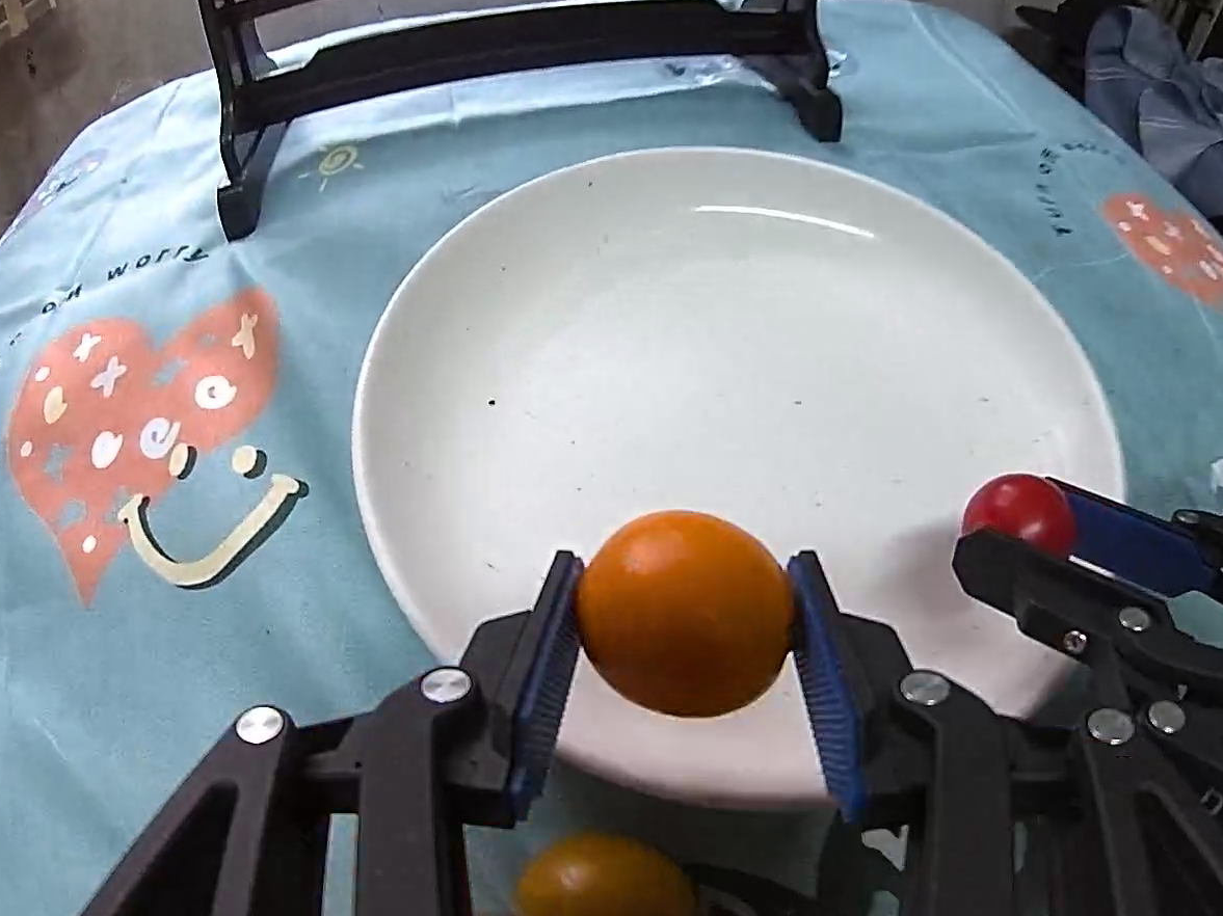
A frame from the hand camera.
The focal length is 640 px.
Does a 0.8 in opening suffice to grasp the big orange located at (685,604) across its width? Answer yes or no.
No.
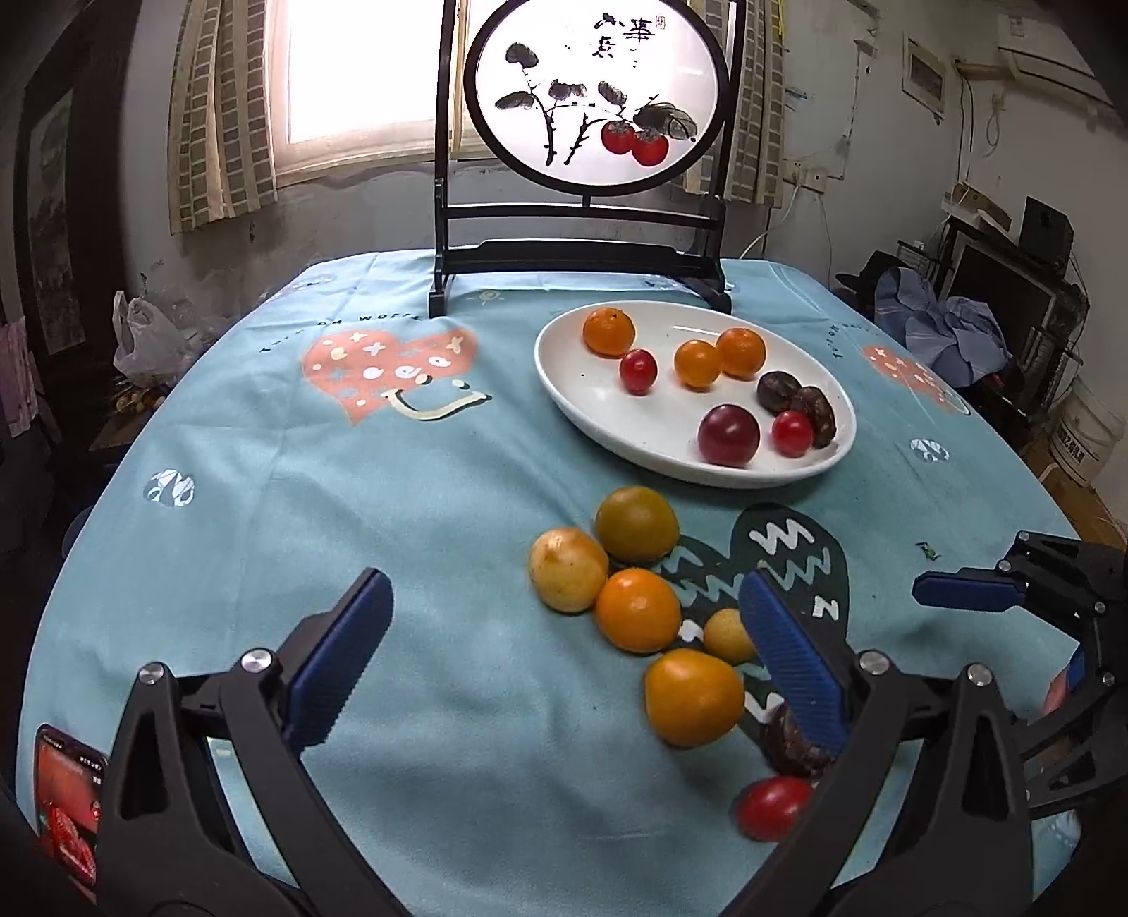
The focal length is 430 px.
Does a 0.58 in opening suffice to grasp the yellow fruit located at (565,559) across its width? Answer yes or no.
No.
